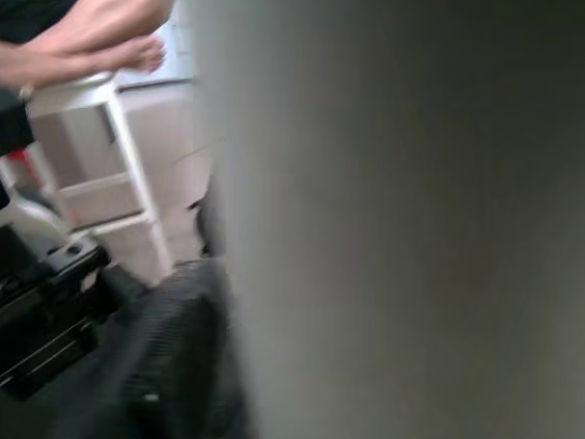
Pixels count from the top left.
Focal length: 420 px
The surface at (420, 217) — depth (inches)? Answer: 1.8 inches
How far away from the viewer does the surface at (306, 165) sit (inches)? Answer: 2.0 inches
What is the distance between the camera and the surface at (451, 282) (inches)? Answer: 1.7 inches
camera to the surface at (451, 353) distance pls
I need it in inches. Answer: 1.9 inches
